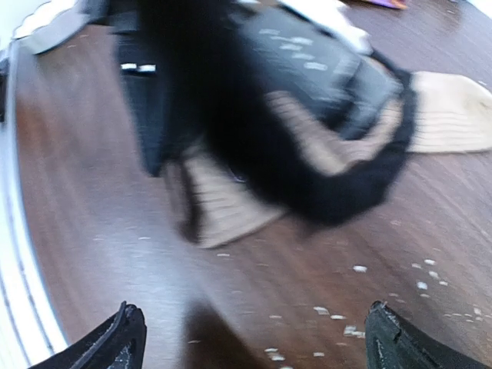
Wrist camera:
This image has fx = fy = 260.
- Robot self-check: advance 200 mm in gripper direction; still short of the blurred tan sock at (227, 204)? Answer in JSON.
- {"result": false}
